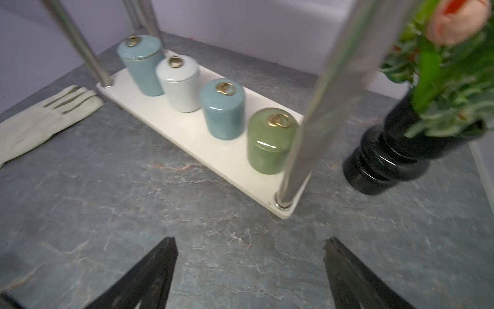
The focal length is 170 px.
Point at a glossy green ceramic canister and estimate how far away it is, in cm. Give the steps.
Pixel: (273, 126)
Opposite edges: (256, 170), (279, 109)
Size in pixels = sqrt((279 - 256)^2 + (170 - 109)^2) = 65 px
True size ≈ 9.7 cm
Depth = focal length * true size / size in pixels = 170 * 9.7 / 65 = 25.4 cm
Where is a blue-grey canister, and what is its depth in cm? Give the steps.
Pixel: (139, 50)
Opposite edges: (131, 74), (163, 54)
Size in pixels = sqrt((163 - 131)^2 + (74 - 54)^2) = 38 px
True size ≈ 7.5 cm
Depth = focal length * true size / size in pixels = 170 * 7.5 / 38 = 33.6 cm
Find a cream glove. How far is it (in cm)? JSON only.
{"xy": [47, 119], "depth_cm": 40.7}
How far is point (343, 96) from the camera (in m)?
0.115
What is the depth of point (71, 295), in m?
0.251
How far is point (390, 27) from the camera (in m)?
0.082
